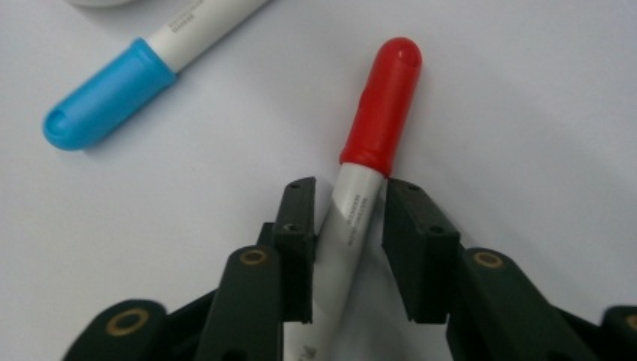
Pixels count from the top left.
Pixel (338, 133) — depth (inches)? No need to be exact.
5 in
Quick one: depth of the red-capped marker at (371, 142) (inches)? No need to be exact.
4 in
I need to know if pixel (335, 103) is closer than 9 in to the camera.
yes
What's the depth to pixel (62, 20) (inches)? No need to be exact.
5 in
